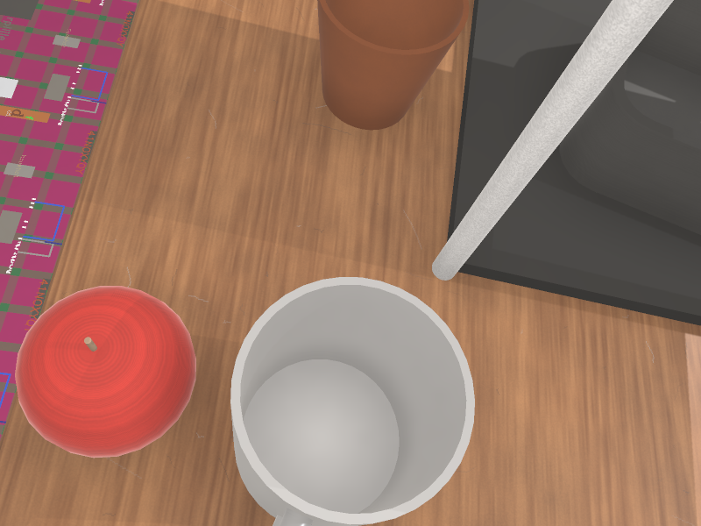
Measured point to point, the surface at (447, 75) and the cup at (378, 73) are 4.0 in apart.
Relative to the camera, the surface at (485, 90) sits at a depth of 15.3 in.
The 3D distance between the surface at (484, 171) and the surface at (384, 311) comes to 6.2 in.
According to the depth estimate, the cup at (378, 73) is 12.6 in from the camera.
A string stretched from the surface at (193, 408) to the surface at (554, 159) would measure 9.8 in.
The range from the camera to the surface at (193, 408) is 11.7 in.
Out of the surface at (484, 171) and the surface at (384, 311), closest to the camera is the surface at (384, 311).
